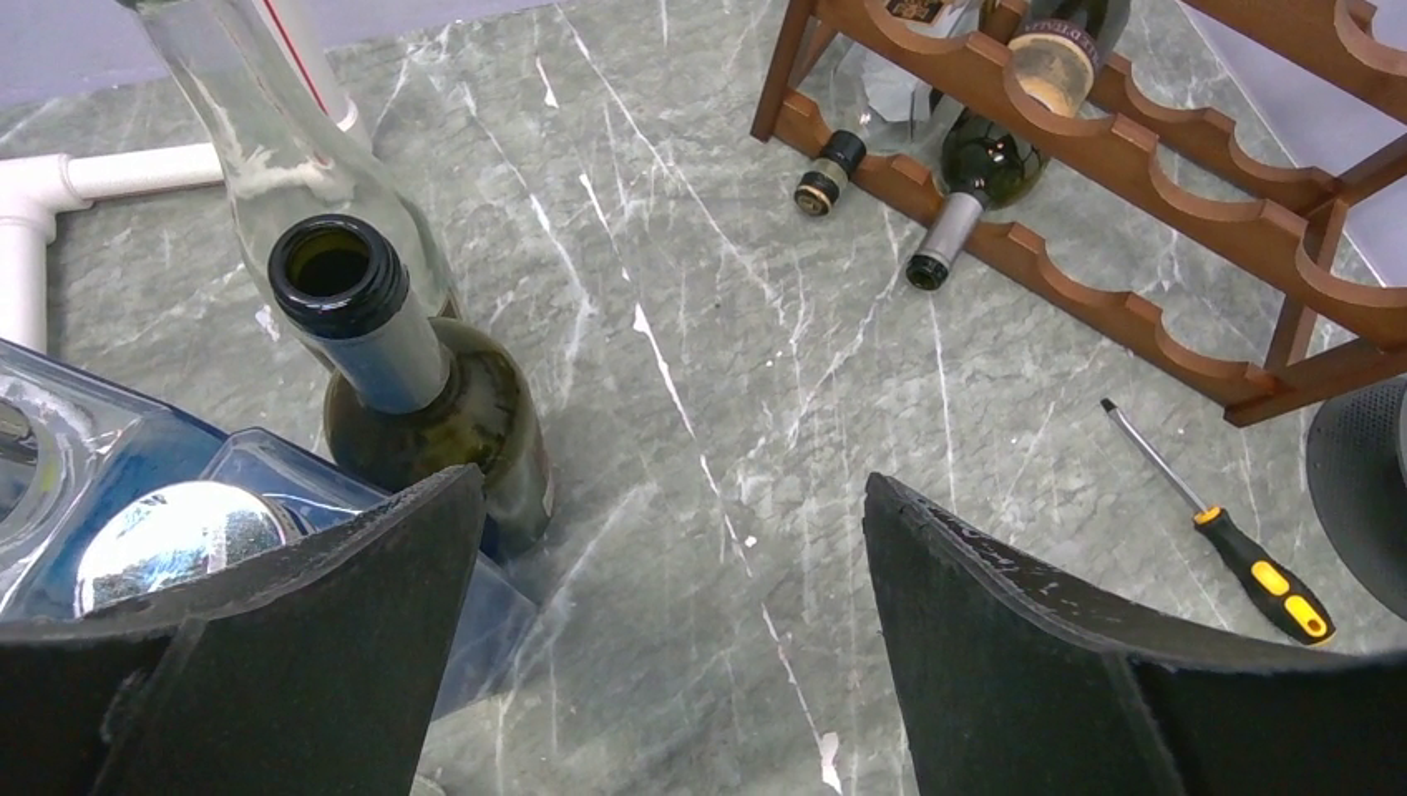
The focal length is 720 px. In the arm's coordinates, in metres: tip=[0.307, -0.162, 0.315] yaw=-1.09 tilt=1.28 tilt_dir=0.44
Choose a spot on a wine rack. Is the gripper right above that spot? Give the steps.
Wine rack: at (1273, 232)
Where the gripper would land: (614, 622)
Error right in the image ≈ 0.350 m
Error up in the image ≈ 0.204 m
Image right, in the arm's axes = (cos(yaw), sin(yaw)) = (cos(-1.09), sin(-1.09)) = (0.462, -0.887)
Image up, in the arm's axes = (-sin(yaw), cos(yaw)) = (0.887, 0.462)
Move = error right × image right + error up × image up = 0.350 × (0.462, -0.887) + 0.204 × (0.887, 0.462) = (0.343, -0.216) m
Target = tip + move = (0.307, -0.162) + (0.343, -0.216) = (0.650, -0.378) m
Length of the move = √(0.343² + (-0.216)²) = 0.405 m
Lined up (within 0.02 m)? 0.405 ≥ 0.02, so no
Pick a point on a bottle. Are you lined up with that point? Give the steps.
Bottle: at (427, 405)
Where the gripper would land: (614, 622)
Error right in the image ≈ -0.071 m
Error up in the image ≈ 0.044 m
Image right, in the arm's axes = (cos(yaw), sin(yaw)) = (cos(-1.09), sin(-1.09)) = (0.462, -0.887)
Image up, in the arm's axes = (-sin(yaw), cos(yaw)) = (0.887, 0.462)
Move = error right × image right + error up × image up = -0.071 × (0.462, -0.887) + 0.044 × (0.887, 0.462) = (0.006, 0.083) m
Target = tip + move = (0.307, -0.162) + (0.006, 0.083) = (0.313, -0.079) m
Length of the move = √(0.006² + 0.083²) = 0.083 m
Lined up (within 0.02 m)? 0.083 ≥ 0.02, so no
